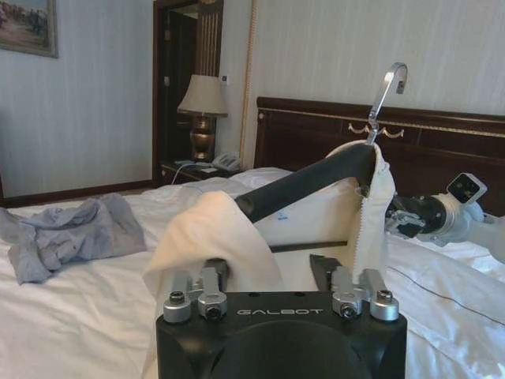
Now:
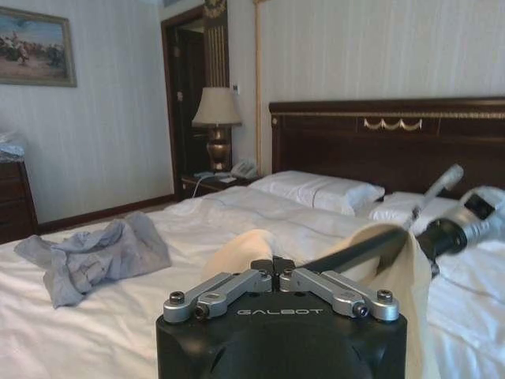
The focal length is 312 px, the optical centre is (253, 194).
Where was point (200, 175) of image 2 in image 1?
[181, 163]
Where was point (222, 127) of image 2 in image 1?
[208, 116]
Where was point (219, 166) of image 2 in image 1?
[201, 155]
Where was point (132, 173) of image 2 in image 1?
[109, 154]
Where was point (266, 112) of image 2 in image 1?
[253, 106]
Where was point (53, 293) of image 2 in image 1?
[18, 268]
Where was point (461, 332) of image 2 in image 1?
[424, 332]
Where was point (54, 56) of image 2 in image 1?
[35, 22]
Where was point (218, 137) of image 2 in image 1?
[202, 126]
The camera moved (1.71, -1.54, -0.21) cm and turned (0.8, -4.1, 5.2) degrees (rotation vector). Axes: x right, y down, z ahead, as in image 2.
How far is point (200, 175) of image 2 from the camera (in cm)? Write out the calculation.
In image 1: (181, 163)
Lens distortion: small
Without the rotation = (181, 163) rotated by (-0.8, 4.1, -5.2) degrees = (202, 173)
Parallax in x = 202 - 200 = 2 px, too small to triangulate
Depth ≈ 272.2 cm
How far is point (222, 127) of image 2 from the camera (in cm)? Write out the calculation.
In image 1: (208, 116)
Lens distortion: small
Without the rotation = (208, 116) rotated by (-0.8, 4.1, -5.2) degrees = (224, 125)
Parallax in x = 224 - 222 = 2 px, too small to triangulate
Depth ≈ 278.1 cm
